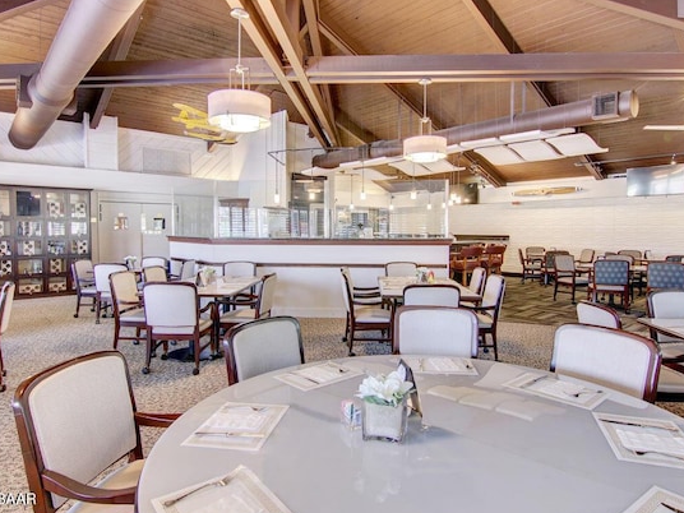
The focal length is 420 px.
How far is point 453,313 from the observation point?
242cm

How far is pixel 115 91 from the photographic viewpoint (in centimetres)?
852

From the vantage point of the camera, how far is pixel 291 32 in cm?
425

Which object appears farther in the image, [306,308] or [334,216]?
[334,216]

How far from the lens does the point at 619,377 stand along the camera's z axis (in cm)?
191

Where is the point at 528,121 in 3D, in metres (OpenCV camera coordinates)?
(3.09, -2.23, 6.85)

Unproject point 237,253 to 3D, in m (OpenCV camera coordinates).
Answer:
(-1.69, -0.05, 6.74)

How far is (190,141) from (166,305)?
24.7 feet

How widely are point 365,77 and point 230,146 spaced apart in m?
6.88

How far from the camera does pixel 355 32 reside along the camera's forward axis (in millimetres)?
6983

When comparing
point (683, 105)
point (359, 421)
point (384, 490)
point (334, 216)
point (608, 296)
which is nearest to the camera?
point (384, 490)

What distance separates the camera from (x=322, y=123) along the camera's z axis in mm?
8601

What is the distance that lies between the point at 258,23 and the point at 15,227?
7.89m

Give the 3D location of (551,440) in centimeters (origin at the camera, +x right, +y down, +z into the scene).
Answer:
(65, 57, 130)

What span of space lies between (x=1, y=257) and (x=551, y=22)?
36.1 ft

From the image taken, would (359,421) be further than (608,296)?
No

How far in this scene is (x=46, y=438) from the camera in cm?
134

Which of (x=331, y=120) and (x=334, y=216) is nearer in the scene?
(x=331, y=120)

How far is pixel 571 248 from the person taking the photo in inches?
474

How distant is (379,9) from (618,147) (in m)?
6.93

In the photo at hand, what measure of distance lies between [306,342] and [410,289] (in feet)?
6.54

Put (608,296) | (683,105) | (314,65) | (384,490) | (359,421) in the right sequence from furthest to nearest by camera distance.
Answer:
(608,296) → (683,105) → (314,65) → (359,421) → (384,490)

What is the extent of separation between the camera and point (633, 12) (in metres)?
4.31
